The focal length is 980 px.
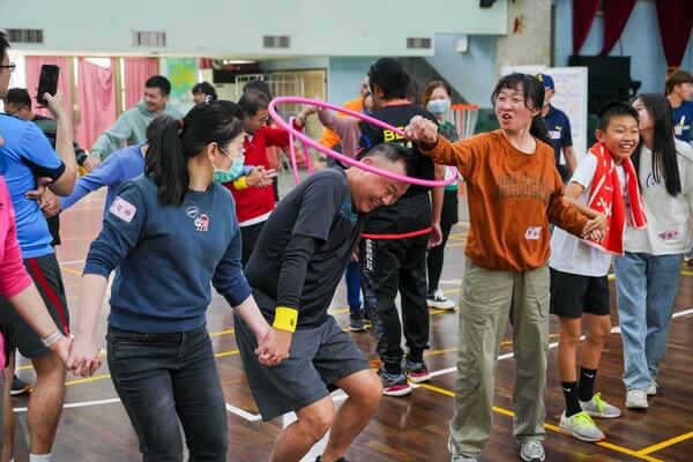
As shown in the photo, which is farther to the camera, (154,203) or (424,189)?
(424,189)

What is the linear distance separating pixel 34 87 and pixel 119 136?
561 inches

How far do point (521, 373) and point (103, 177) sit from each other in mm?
2398

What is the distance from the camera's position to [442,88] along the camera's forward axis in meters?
8.83

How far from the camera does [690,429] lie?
5.27 metres

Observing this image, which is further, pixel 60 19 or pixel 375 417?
pixel 60 19

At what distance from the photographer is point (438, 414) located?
18.2 ft

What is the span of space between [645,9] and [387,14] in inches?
256

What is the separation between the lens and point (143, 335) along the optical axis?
132 inches

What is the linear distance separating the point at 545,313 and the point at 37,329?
238 centimetres

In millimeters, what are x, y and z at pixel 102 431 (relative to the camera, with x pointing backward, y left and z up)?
(-5301, 1326, -1087)

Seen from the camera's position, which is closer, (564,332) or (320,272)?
(320,272)

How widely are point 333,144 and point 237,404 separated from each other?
2.69 m

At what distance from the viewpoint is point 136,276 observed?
3375 millimetres

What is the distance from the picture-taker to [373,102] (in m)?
7.03

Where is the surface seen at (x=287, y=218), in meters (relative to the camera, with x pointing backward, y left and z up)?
(-3.87, 0.24, 0.05)

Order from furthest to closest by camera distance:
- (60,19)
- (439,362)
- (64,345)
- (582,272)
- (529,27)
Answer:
1. (529,27)
2. (60,19)
3. (439,362)
4. (582,272)
5. (64,345)

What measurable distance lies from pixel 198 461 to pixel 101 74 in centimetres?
2011

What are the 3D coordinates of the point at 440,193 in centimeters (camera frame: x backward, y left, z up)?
(-657, -63, 25)

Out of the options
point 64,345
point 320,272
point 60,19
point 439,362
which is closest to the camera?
point 64,345

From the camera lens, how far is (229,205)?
3.58m

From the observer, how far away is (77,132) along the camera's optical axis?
22.3 meters

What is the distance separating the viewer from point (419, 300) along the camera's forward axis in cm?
609
